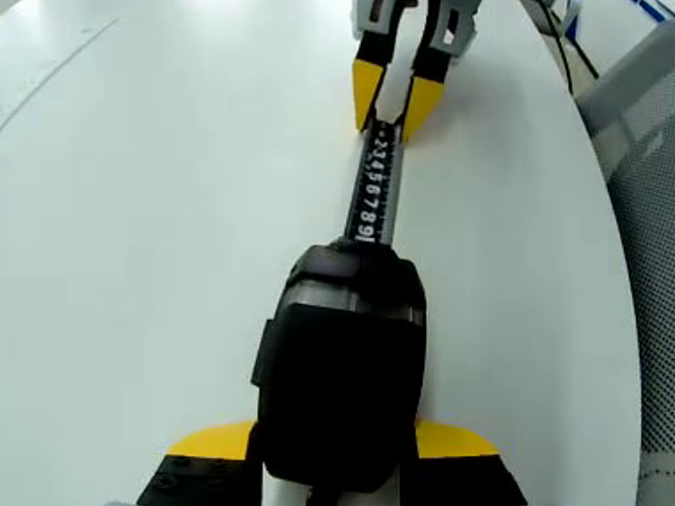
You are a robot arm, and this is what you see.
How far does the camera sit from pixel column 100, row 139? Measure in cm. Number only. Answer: 25.5
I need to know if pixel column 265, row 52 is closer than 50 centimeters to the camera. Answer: yes
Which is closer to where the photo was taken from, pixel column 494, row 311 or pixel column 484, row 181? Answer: pixel column 494, row 311
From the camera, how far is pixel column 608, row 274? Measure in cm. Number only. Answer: 21.6
